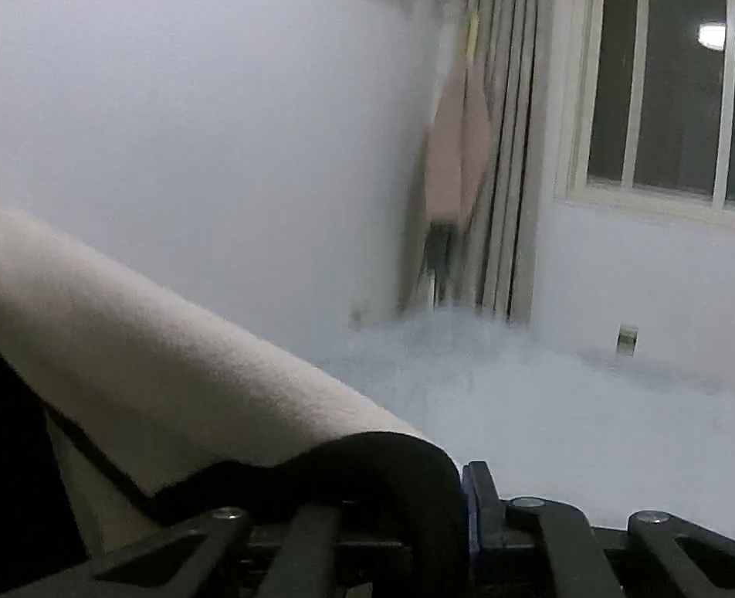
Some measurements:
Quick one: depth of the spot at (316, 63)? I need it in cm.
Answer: roughly 197.1 cm
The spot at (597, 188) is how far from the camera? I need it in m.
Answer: roughly 2.551 m
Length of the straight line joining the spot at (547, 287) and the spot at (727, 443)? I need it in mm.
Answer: roughly 1826 mm
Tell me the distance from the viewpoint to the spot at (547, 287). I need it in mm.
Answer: roughly 2649 mm
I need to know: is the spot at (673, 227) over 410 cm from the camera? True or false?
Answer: false
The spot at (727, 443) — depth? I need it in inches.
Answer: roughly 34.0 in
